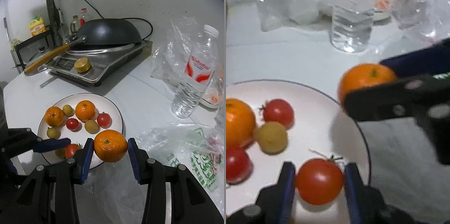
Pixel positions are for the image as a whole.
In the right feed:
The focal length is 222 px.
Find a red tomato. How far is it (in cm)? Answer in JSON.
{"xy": [319, 181], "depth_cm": 11.7}
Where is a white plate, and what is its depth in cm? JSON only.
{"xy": [319, 105], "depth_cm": 20.1}
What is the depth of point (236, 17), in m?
0.447
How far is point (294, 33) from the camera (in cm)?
37.2
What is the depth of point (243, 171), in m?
0.152
